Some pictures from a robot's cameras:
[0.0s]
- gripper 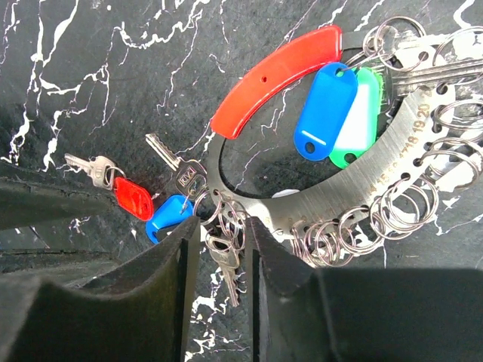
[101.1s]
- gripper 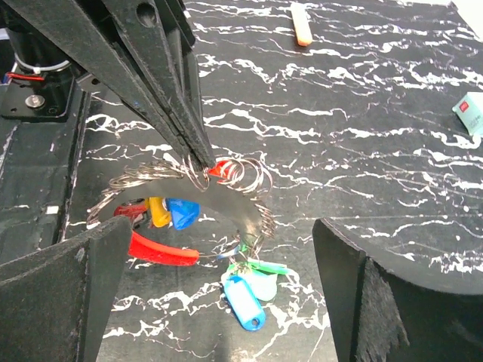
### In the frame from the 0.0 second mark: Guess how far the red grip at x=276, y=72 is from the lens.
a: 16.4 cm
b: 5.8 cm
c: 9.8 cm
a

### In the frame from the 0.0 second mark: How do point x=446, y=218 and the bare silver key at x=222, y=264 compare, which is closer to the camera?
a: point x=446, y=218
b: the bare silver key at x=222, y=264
a

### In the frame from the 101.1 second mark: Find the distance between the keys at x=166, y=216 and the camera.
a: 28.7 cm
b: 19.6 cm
b

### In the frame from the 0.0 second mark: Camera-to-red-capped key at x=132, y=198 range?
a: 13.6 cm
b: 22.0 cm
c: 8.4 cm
b

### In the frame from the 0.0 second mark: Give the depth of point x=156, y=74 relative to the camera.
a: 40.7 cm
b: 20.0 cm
b

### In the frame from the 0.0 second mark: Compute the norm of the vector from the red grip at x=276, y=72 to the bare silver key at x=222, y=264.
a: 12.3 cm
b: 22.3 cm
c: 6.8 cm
a

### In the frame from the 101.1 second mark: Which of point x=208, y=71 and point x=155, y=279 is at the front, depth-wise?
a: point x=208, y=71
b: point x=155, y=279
b

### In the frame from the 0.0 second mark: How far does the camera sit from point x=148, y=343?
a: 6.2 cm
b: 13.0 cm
a

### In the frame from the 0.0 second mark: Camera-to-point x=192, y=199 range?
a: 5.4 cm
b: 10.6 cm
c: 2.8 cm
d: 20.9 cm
d

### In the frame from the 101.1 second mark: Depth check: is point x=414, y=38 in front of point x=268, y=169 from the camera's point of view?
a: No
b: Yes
a

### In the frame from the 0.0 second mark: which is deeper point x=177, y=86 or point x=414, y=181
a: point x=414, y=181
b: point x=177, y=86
b

